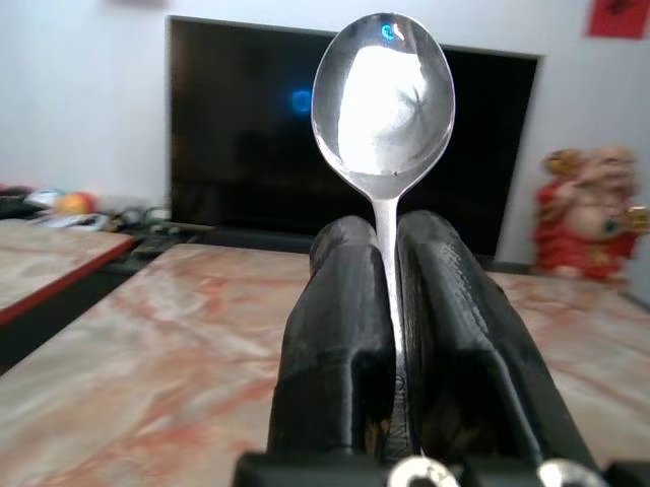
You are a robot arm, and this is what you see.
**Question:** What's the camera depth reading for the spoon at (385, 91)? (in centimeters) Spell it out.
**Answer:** Eleven centimetres

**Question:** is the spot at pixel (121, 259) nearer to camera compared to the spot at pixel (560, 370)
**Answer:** No

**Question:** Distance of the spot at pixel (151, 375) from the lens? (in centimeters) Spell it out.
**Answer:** Forty-two centimetres

